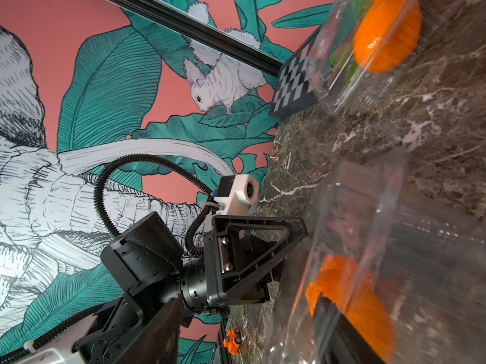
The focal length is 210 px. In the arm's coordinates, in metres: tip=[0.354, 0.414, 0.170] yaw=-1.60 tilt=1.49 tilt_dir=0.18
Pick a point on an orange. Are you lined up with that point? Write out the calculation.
Orange: at (383, 44)
Spot straight below the gripper: (474, 351)
Gap right in the picture ≈ 0.116 m, after correcting for the viewing angle (in raw pixels, the point is left of the landing spot)
Gap up in the picture ≈ 0.190 m
Picture right, in the arm's axes = (cos(yaw), sin(yaw)) = (cos(-1.60), sin(-1.60)) = (-0.029, -1.000)
Picture up, in the arm's axes = (-sin(yaw), cos(yaw)) = (1.000, -0.029)
Move = gap right × picture right + gap up × picture up = 0.116 × (-0.029, -1.000) + 0.190 × (1.000, -0.029) = (0.187, -0.122) m
Target = tip + move = (0.354, 0.414) + (0.187, -0.122) = (0.541, 0.292) m
Length of the move = √(0.187² + (-0.122)²) = 0.223 m
Lined up (within 0.02 m)? 0.223 ≥ 0.02, so no
